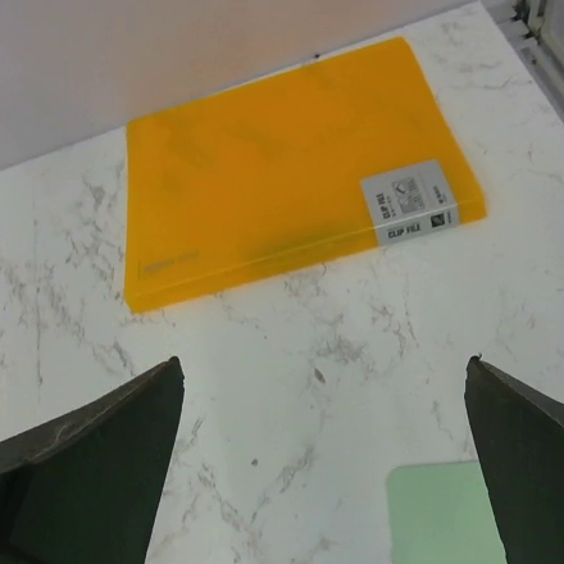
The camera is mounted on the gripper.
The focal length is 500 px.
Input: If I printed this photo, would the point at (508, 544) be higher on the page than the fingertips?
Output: No.
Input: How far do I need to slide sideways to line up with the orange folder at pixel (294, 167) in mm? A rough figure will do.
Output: Roughly 28 mm left.
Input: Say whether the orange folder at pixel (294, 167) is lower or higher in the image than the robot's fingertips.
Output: In the image, the orange folder at pixel (294, 167) appears higher than the robot's fingertips.
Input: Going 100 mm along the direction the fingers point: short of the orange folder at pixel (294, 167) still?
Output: Yes.
